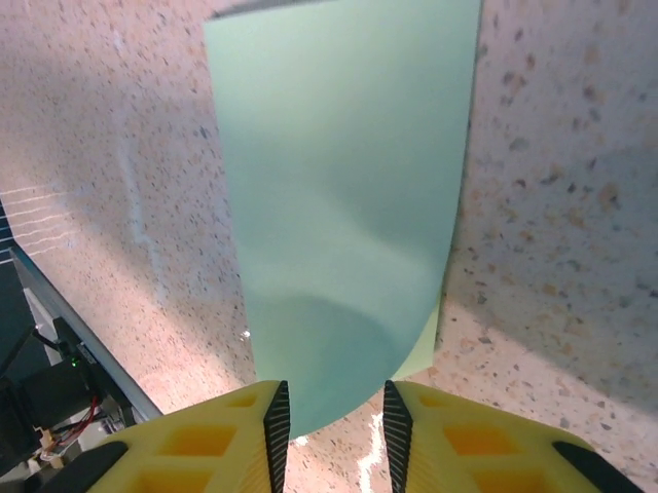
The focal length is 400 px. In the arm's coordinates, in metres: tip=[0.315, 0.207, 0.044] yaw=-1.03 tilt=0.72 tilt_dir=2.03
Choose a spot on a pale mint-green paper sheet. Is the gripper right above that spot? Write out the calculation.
Pale mint-green paper sheet: pixel (343, 95)
Spot straight below the gripper: (417, 330)
Error right in the image ≈ -0.028 m
Error up in the image ≈ 0.064 m
Image right, in the arm's axes = (cos(yaw), sin(yaw)) = (cos(-1.03), sin(-1.03)) = (0.515, -0.857)
Image up, in the arm's axes = (-sin(yaw), cos(yaw)) = (0.857, 0.515)
Move = error right × image right + error up × image up = -0.028 × (0.515, -0.857) + 0.064 × (0.857, 0.515) = (0.040, 0.057) m
Goal = tip + move = (0.315, 0.207) + (0.040, 0.057) = (0.355, 0.264) m
Length of the move = √(0.040² + 0.057²) = 0.070 m
Lined up (within 0.02 m)? 0.070 ≥ 0.02, so no
